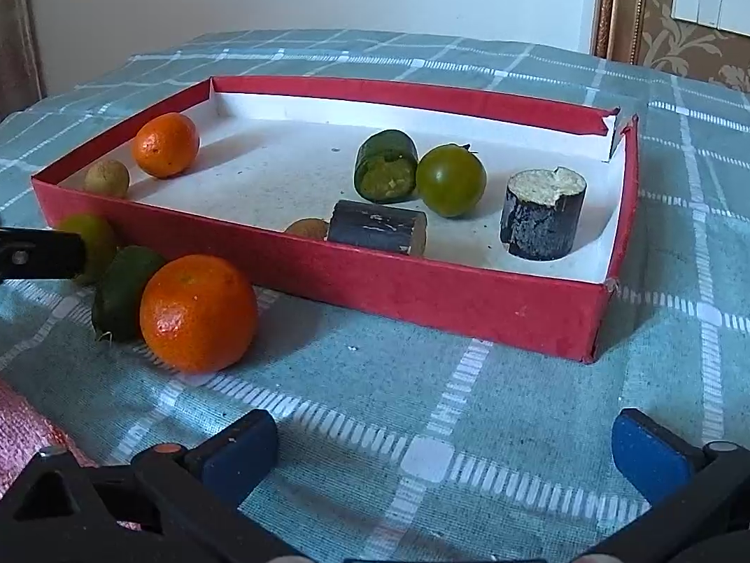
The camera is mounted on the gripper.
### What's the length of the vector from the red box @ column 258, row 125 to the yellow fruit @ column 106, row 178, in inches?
~5 in

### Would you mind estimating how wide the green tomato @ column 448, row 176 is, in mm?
I'd estimate 33 mm.

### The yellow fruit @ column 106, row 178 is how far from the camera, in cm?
That's 25 cm.

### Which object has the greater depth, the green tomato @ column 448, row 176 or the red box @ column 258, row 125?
It would be the red box.

